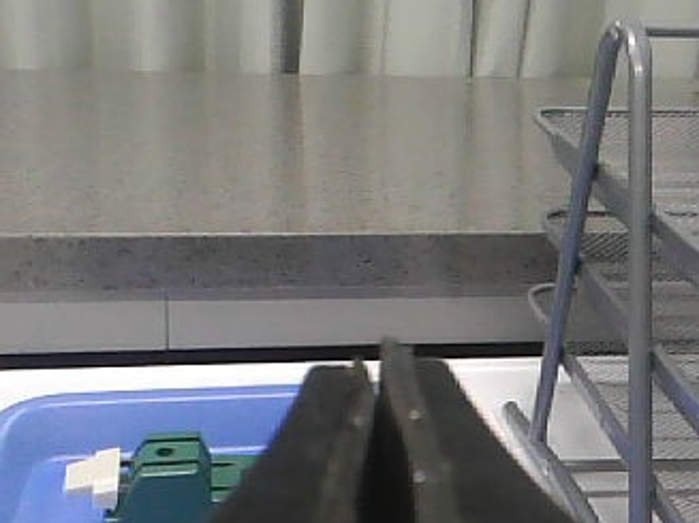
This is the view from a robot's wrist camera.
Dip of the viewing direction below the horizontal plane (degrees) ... 23
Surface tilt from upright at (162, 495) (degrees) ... 6
